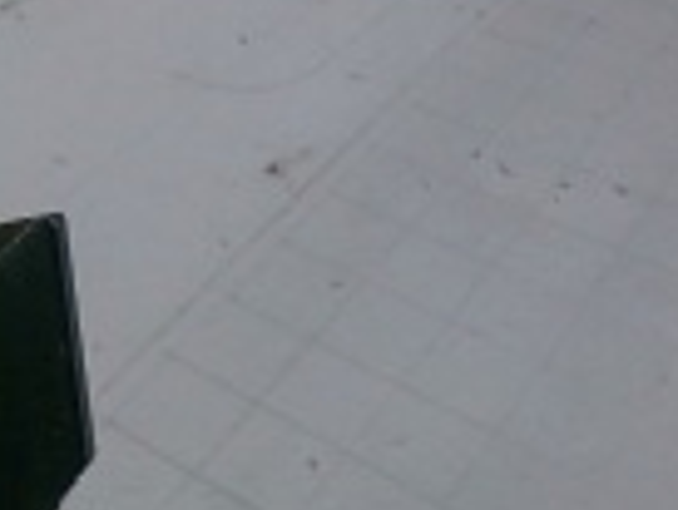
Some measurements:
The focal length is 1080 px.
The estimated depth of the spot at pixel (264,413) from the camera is 23 centimeters.
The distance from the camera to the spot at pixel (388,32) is 32 centimeters.
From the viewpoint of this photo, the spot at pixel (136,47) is 33 centimeters away.
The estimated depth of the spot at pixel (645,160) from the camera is 27 centimeters.
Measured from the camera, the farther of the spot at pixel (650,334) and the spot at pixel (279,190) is the spot at pixel (279,190).
